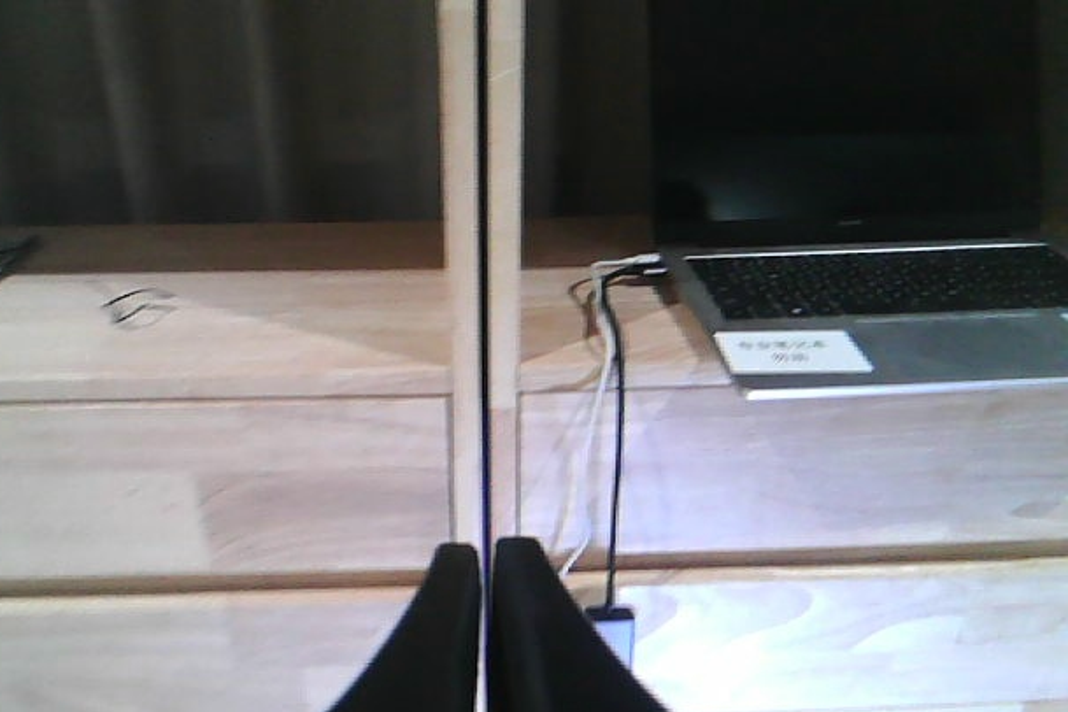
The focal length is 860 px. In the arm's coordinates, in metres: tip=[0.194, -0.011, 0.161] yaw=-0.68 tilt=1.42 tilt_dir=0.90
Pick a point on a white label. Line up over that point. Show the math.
White label: pixel (754, 351)
Going straight down, the gripper lands: below the picture
Offset right in the picture ≈ 0.163 m
Offset up in the picture ≈ 0.367 m
Picture right, in the arm's axes = (cos(yaw), sin(yaw)) = (cos(-0.68), sin(-0.68)) = (0.778, -0.629)
Picture up, in the arm's axes = (-sin(yaw), cos(yaw)) = (0.629, 0.778)
Move = offset right * picture right + offset up * picture up = 0.163 * (0.778, -0.629) + 0.367 * (0.629, 0.778) = (0.358, 0.183) m
New position = tip + move = (0.194, -0.011) + (0.358, 0.183) = (0.552, 0.172) m
Distance to move = sqrt(0.358^2 + 0.183^2) = 0.402 m
Lined up to begin with (within 0.02 m)? 0.402 >= 0.02, so no
